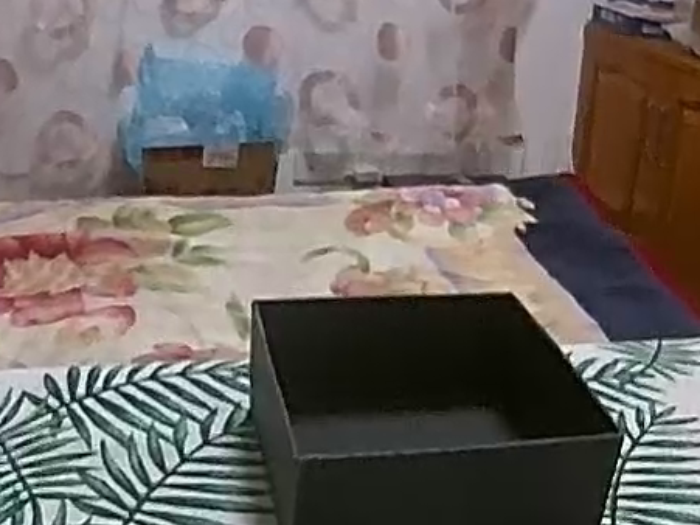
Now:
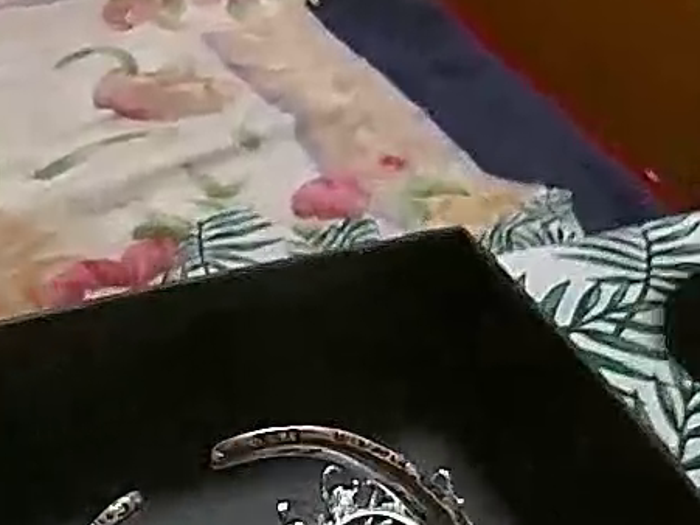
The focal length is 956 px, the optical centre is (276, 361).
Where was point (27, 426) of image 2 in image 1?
[286, 353]
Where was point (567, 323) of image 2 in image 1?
[594, 377]
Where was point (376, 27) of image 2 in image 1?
[570, 255]
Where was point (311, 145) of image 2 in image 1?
hidden
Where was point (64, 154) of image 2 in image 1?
hidden
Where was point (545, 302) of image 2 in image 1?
[584, 366]
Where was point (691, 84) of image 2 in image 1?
out of view
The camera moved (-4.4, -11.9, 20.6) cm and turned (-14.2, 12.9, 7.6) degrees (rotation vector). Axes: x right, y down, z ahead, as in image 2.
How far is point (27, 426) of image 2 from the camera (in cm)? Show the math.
Match in image 1: (286, 353)
Lens distortion: small
With the camera's turn undone = (286, 353) rotated by (14.2, -12.9, -7.6) degrees = (46, 121)
Parallax in y = 121 - 426 = -305 px
Pixels from centre = 121 - 361 = -240 px
Depth = (focal length * move down - pixels from centre * move ahead) / parallax = (956 * (-11.9) - (-240) * 20.6) / (-305) = (-11376.4 - (-4944)) / (-305) = -6432.4 / (-305) = 21.1 cm
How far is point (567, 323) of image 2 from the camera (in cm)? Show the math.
Match in image 1: (594, 377)
Lens distortion: too large to triangulate
Depth by eye: about 29.6 cm
